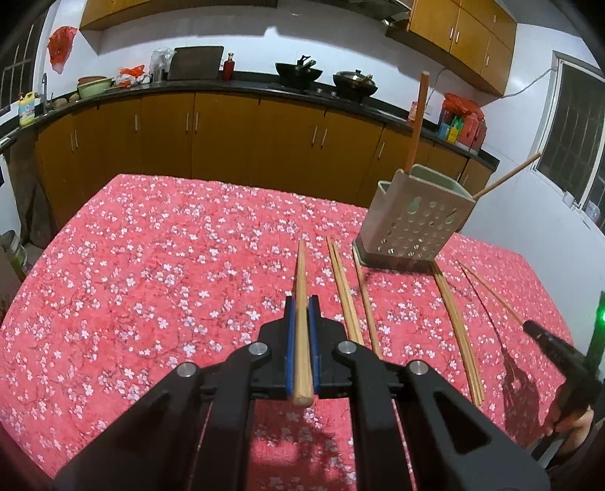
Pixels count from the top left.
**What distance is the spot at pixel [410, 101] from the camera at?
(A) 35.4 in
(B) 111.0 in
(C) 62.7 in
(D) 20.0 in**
C

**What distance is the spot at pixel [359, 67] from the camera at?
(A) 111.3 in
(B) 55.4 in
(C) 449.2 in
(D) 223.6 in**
B

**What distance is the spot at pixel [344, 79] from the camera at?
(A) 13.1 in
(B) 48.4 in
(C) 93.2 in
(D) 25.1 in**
B

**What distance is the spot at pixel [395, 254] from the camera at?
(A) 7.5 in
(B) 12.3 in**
B

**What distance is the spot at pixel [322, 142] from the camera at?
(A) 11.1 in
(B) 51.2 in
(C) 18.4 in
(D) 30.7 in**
B

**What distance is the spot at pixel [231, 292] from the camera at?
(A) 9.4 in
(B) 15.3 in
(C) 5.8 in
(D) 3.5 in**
A

